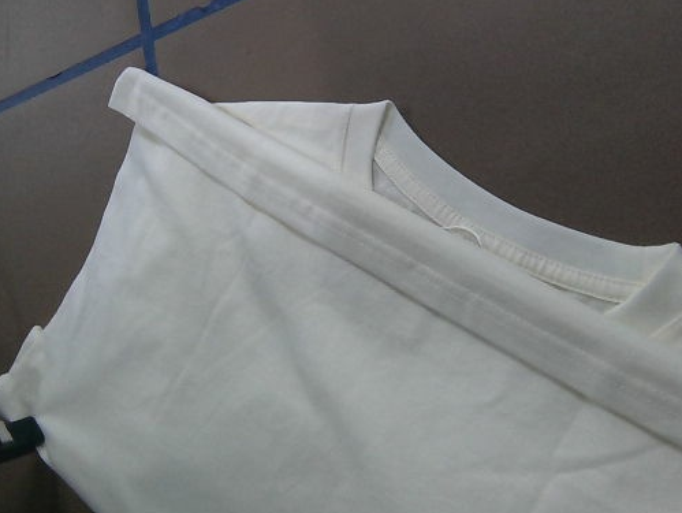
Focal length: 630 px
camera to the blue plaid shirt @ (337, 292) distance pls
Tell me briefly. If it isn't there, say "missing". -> missing
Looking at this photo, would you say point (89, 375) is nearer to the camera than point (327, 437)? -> No.
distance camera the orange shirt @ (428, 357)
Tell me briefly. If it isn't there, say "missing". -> missing
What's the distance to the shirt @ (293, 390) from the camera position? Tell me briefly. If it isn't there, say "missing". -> 37.1 cm or so.
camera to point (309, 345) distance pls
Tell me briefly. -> Looks like 36.9 cm.
